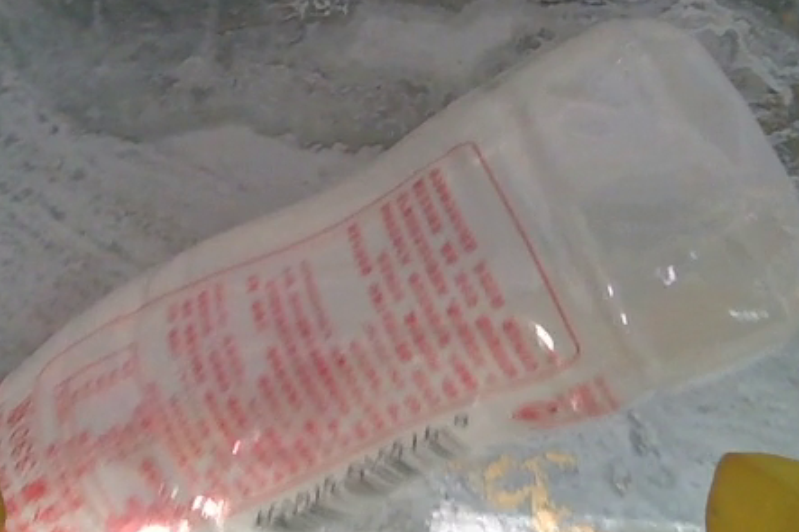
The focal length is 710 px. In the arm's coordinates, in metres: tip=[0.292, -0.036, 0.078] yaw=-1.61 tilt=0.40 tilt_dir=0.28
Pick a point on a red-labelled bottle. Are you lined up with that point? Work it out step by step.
Red-labelled bottle: at (368, 339)
Going straight down, the gripper lands at: (361, 462)
Gap right in the picture ≈ 0.001 m
Gap up in the picture ≈ 0.019 m
Picture right, in the arm's axes = (cos(yaw), sin(yaw)) = (cos(-1.61), sin(-1.61)) = (-0.039, -0.999)
Picture up, in the arm's axes = (-sin(yaw), cos(yaw)) = (0.999, -0.039)
Move = gap right * picture right + gap up * picture up = 0.001 * (-0.039, -0.999) + 0.019 * (0.999, -0.039) = (0.019, -0.002) m
Target = tip + move = (0.292, -0.036) + (0.019, -0.002) = (0.311, -0.038) m
Distance to move = sqrt(0.019^2 + (-0.002)^2) = 0.019 m
Lined up (within 0.02 m)? 0.019 < 0.02, so yes
